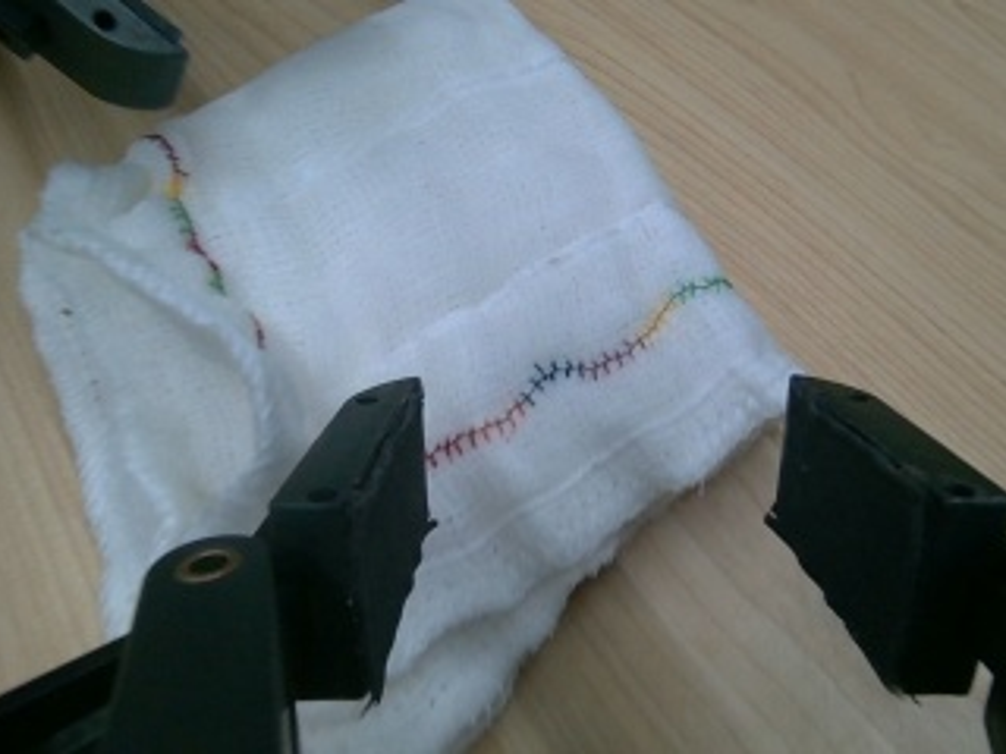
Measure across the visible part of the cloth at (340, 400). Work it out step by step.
Actual span ≈ 12.8 cm
Edge pixels: (103, 564), (657, 183)
Span in pixels = sqrt((657 - 103)^2 + (564 - 183)^2) = 672 px
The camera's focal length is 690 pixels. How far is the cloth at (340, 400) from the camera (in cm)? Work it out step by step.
Distance from the camera = focal length * actual span / span in pixels = 690 * 12.8 / 672 = 13.1 cm
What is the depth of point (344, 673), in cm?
6.4
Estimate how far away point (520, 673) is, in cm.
12.6
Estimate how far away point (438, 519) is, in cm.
11.9
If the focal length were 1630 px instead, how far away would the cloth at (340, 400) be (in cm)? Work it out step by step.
Distance from the camera = focal length * actual span / span in pixels = 1630 * 12.8 / 672 = 31.0 cm
